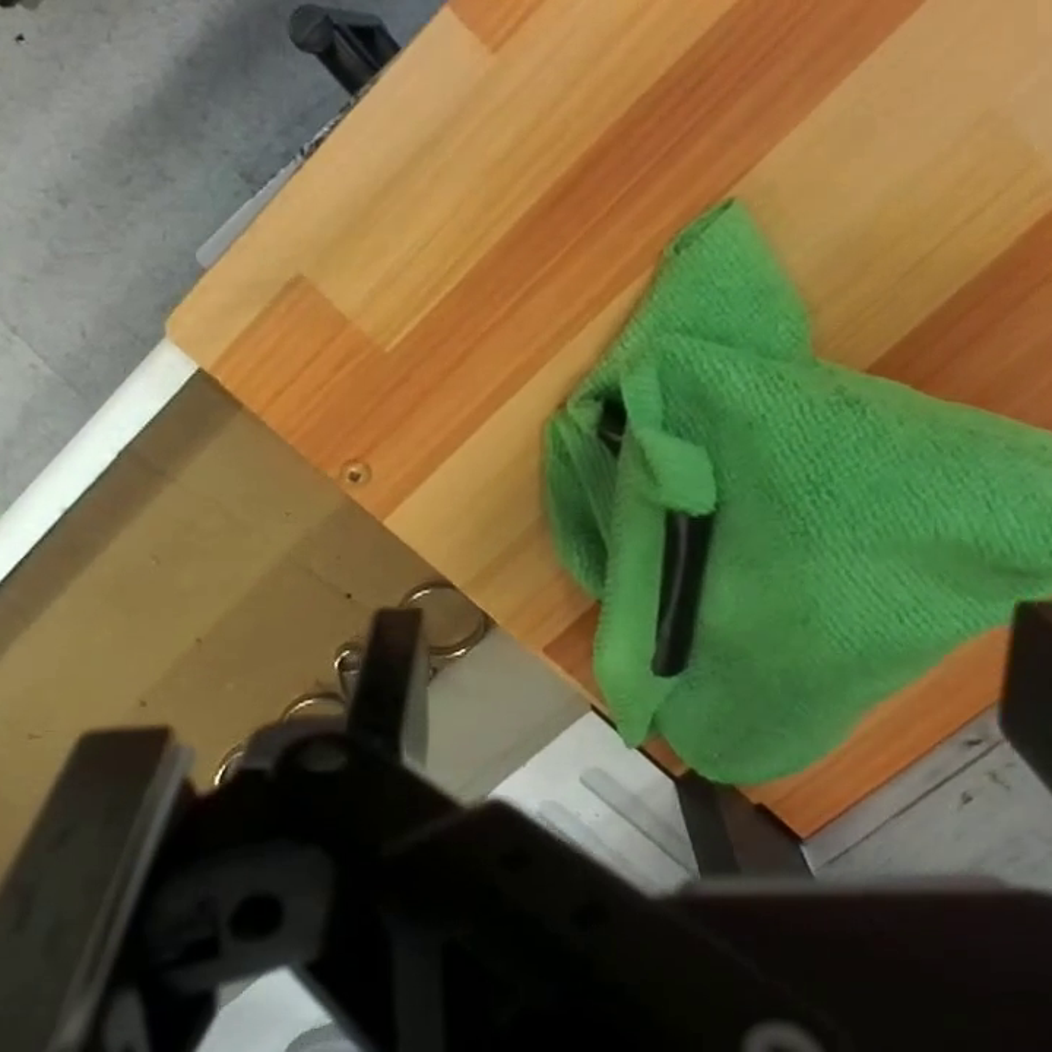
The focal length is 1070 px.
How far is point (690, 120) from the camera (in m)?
0.244
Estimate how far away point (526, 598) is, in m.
0.296
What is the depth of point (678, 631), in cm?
27.1
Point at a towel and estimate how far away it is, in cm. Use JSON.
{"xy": [900, 509], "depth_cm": 23.0}
